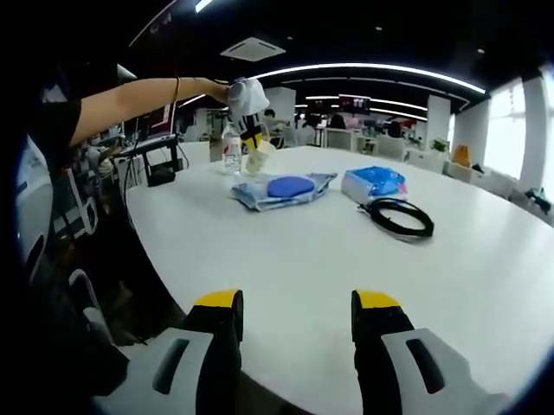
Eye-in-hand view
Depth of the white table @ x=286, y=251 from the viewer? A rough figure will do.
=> I'd say 22 cm.
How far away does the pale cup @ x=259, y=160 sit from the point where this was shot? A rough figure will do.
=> Looks like 47 cm.
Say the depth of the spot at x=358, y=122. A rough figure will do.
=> The camera is 312 cm from the spot at x=358, y=122.
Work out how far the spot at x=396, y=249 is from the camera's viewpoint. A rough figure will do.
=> Approximately 22 cm.
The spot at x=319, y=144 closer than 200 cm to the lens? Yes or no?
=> no
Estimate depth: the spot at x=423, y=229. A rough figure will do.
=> Close to 25 cm.
